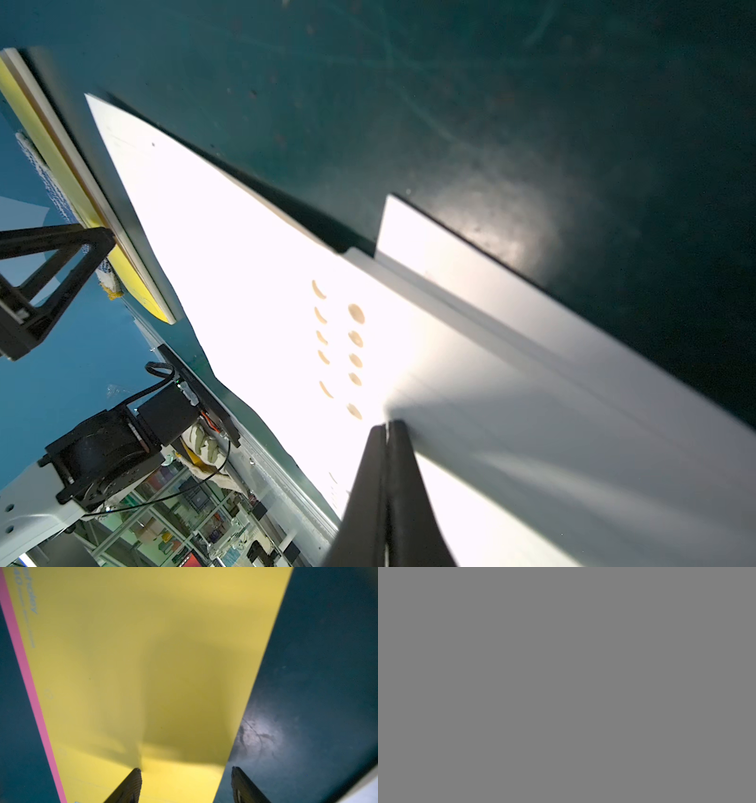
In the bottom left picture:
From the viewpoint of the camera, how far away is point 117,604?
0.073m

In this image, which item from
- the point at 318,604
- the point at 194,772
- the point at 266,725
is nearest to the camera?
the point at 318,604

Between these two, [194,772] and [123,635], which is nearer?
[123,635]

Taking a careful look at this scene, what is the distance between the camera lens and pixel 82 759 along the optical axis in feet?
0.403

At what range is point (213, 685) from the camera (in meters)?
0.084

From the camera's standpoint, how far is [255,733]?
9.2cm

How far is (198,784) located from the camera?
116 mm

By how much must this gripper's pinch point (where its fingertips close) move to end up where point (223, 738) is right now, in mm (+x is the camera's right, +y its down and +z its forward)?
(27, -19, 1)

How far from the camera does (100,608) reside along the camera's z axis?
0.075 metres

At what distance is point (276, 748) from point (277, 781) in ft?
0.104

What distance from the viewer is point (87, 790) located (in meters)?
0.139

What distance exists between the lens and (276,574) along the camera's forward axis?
0.062 metres

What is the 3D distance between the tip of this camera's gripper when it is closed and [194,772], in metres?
0.021

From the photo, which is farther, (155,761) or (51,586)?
(155,761)

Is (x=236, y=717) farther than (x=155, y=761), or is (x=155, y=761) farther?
(x=155, y=761)

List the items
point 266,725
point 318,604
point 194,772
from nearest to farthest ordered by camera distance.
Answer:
point 318,604
point 266,725
point 194,772

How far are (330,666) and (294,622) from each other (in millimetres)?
32

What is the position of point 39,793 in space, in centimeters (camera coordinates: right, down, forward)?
(-17.2, 11.1, 15.3)

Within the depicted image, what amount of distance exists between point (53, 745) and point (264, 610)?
19.1 cm

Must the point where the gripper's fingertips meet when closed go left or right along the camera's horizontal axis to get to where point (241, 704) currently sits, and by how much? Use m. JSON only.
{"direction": "right", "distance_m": 0.035}

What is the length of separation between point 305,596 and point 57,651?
0.479 feet

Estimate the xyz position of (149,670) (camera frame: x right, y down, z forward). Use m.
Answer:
(-0.024, -0.013, 0.085)

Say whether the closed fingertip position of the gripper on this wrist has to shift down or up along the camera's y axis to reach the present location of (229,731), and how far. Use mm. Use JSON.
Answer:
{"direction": "up", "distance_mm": 24}

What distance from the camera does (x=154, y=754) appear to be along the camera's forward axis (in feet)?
0.360

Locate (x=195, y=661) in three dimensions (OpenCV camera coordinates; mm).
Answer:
(5, -17, 80)

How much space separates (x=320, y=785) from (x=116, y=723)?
164 mm

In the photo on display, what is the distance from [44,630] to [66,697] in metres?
0.043
